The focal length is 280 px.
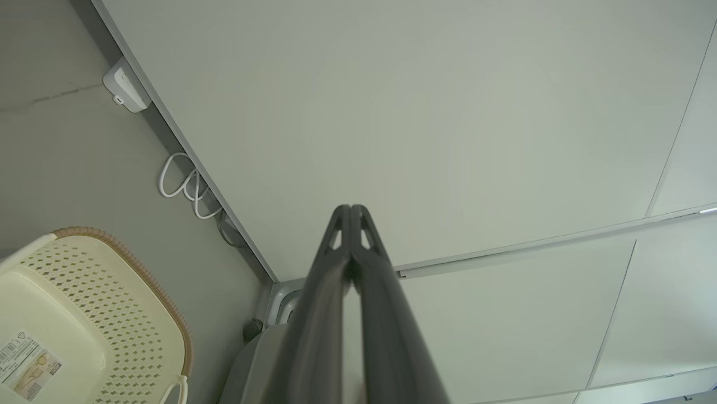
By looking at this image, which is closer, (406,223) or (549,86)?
(549,86)

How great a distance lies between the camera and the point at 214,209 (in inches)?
31.53

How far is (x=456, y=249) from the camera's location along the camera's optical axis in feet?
2.762

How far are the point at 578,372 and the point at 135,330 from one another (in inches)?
70.87

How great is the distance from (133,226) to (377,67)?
0.596 meters

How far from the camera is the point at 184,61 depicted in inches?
21.58

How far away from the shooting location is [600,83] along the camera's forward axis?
570 millimetres

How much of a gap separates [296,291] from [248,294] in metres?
0.153

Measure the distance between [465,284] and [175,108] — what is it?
977mm

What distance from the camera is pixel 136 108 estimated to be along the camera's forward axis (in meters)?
0.597

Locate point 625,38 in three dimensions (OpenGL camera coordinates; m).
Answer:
(0.546, 0.314, -0.521)

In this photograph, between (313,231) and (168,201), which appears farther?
(313,231)

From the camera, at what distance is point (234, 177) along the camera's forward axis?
2.302ft

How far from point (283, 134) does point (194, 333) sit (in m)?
0.514

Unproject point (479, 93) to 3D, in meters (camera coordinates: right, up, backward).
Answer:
(0.264, 0.216, -0.585)

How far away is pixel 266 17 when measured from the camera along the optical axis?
0.507 m

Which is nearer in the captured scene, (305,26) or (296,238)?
(305,26)

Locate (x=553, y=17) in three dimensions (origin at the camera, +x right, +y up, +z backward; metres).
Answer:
(0.376, 0.338, -0.503)

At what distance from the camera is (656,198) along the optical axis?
719 mm

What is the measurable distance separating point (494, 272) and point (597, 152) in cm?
45.7

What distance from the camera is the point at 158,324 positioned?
0.425 metres
